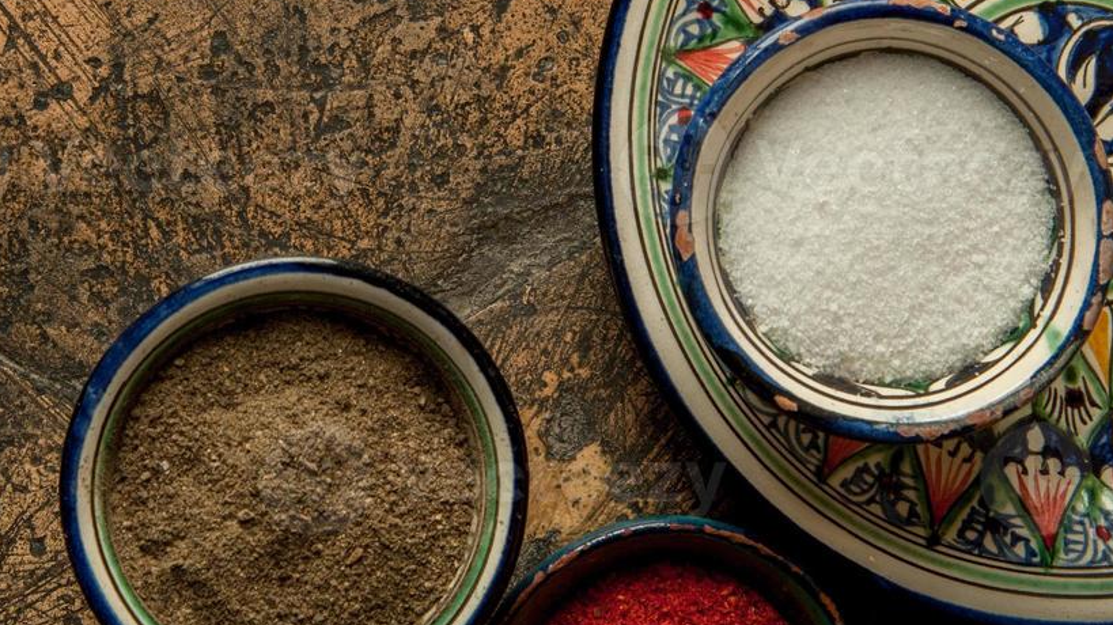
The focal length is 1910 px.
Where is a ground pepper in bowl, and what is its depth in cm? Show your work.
Pixel: (294, 493)
Edge pixels: (133, 590), (454, 397)
Apparent size = sqrt((454 - 133)^2 + (590 - 397)^2) = 375 px
Actual size ≈ 8.8 cm
Distance = focal length * actual size / apparent size = 1910 * 8.8 / 375 = 44.8 cm
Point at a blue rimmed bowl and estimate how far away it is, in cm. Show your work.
Pixel: (322, 298)
Edge pixels: (65, 514), (518, 438)
Apparent size = sqrt((518 - 65)^2 + (514 - 438)^2) = 459 px
Actual size ≈ 10.8 cm
Distance = focal length * actual size / apparent size = 1910 * 10.8 / 459 = 44.9 cm
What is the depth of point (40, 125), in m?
0.497
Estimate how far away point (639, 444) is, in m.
0.490
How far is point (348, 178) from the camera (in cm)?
49.6
